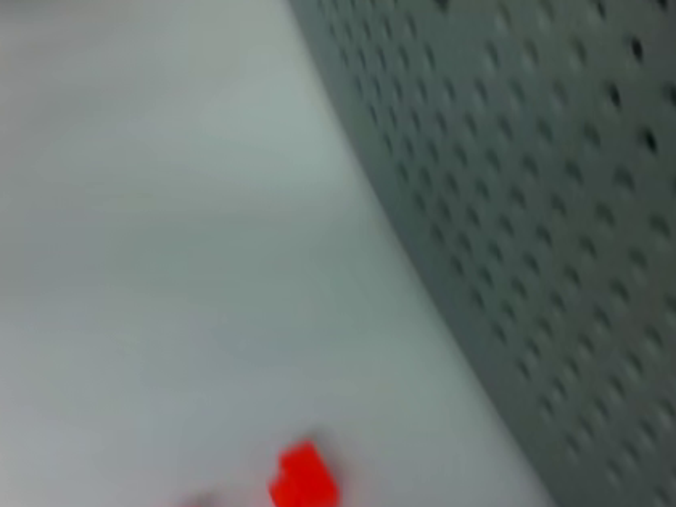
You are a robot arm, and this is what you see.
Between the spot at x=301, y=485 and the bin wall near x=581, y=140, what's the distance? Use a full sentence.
The real-world distance between the spot at x=301, y=485 and the bin wall near x=581, y=140 is approximately 4.4 inches.
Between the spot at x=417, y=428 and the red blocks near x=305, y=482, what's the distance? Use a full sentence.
The real-world distance between the spot at x=417, y=428 and the red blocks near x=305, y=482 is approximately 1.6 inches.
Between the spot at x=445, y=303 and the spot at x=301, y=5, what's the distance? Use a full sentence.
The real-world distance between the spot at x=445, y=303 and the spot at x=301, y=5 is approximately 4.3 inches.
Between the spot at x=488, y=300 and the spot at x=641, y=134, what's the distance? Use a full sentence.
The real-world distance between the spot at x=488, y=300 and the spot at x=641, y=134 is approximately 3.1 inches.
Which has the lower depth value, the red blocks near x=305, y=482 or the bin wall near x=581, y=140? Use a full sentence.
Measured from the camera, the closer of the red blocks near x=305, y=482 and the bin wall near x=581, y=140 is the bin wall.
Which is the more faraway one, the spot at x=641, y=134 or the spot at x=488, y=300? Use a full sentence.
Comparing the spot at x=641, y=134 with the spot at x=488, y=300, the object at greater depth is the spot at x=488, y=300.
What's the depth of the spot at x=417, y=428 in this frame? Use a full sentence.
In camera coordinates, the spot at x=417, y=428 has a depth of 10.4 inches.
